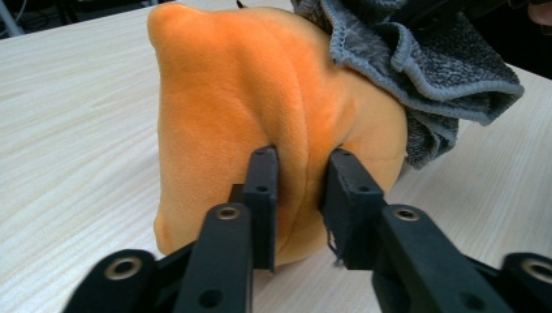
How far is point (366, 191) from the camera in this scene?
3.08 inches

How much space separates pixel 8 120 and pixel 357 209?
28.0cm

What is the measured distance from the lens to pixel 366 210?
0.08 m

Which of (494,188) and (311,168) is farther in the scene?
(494,188)

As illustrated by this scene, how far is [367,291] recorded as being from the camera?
15.8cm

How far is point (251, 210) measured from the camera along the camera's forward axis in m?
0.07

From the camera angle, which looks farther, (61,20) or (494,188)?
(61,20)

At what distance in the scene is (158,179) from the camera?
197mm

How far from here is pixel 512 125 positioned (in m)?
0.28

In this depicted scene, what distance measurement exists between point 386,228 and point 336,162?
0.03 m

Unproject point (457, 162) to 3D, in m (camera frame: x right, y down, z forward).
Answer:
(0.152, 0.005, 0.235)

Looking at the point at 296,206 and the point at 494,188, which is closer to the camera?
the point at 296,206

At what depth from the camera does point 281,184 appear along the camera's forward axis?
99 mm

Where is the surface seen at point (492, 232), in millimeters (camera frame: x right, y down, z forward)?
(147, 52, 190)

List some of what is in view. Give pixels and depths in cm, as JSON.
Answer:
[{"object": "orange cloth", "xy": [261, 116], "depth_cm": 9.7}]

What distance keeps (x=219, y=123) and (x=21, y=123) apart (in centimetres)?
22.1

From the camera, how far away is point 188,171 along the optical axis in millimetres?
103

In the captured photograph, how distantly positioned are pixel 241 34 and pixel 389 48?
0.07 m
